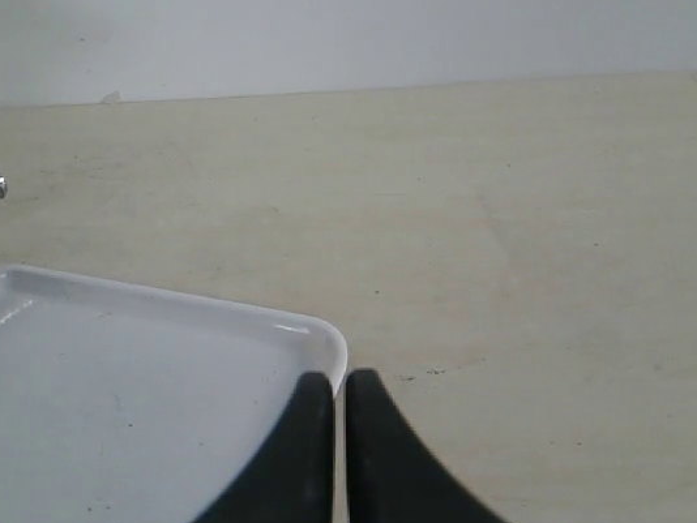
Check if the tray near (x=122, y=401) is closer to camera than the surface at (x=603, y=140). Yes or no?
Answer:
Yes
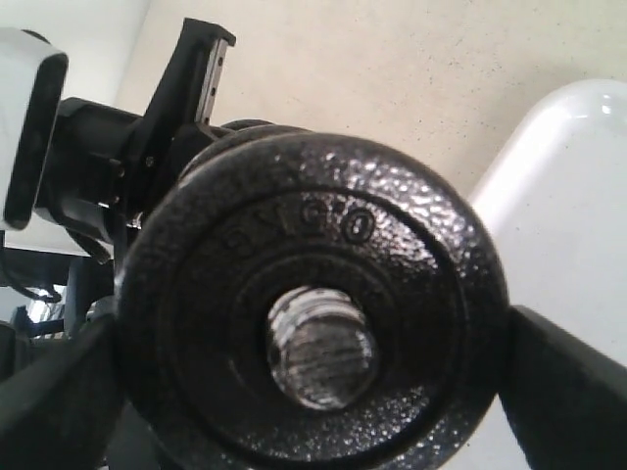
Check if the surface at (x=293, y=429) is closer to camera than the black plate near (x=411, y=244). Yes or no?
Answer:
Yes
